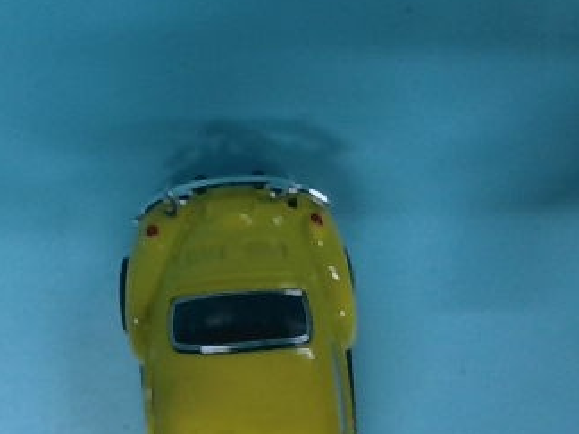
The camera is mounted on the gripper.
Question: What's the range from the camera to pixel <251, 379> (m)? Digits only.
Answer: 0.151

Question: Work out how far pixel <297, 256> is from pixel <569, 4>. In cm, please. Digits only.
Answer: 8.2

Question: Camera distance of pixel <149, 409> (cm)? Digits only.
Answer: 15.5

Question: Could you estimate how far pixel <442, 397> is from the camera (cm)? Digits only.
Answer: 20.0

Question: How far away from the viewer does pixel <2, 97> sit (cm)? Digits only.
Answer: 17.8

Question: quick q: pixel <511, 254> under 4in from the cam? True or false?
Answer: False

